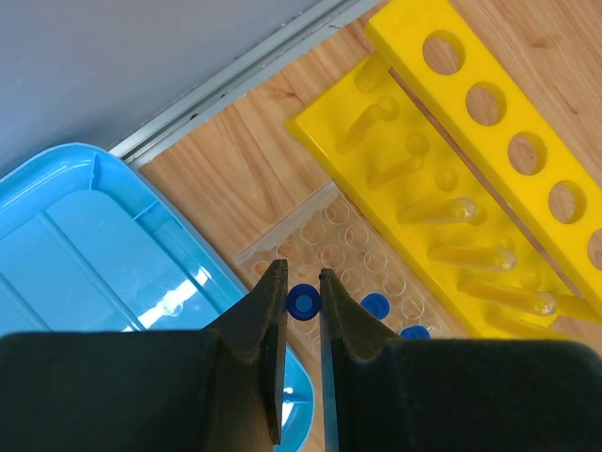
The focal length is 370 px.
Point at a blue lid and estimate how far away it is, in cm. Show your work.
Location: (374, 303)
Edges: (366, 296), (387, 313)
Size in the image = sqrt((387 - 366)**2 + (313 - 296)**2) = 27 px
Actual size ~ 1.2 cm
Distance from the camera = focal length * actual size / size in the image = 370 * 1.2 / 27 = 16.4 cm
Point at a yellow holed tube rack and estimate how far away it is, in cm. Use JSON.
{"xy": [383, 179], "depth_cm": 22.2}
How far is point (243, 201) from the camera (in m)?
0.246
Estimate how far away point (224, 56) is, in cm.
27.7
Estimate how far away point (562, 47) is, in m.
0.288
